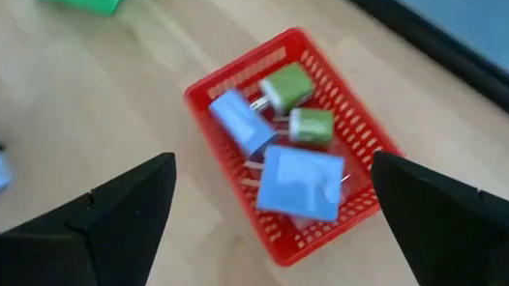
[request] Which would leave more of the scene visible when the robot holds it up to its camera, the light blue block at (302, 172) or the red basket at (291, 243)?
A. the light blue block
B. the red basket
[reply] A
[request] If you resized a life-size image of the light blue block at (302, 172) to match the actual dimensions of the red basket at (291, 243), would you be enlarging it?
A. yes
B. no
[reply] A
